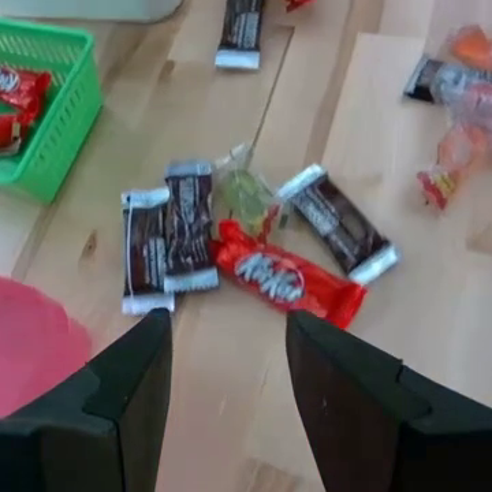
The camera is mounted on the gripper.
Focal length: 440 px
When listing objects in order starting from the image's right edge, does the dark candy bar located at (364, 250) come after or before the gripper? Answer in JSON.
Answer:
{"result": "before"}
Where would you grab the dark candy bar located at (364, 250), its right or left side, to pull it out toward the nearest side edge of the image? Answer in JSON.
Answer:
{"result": "right"}
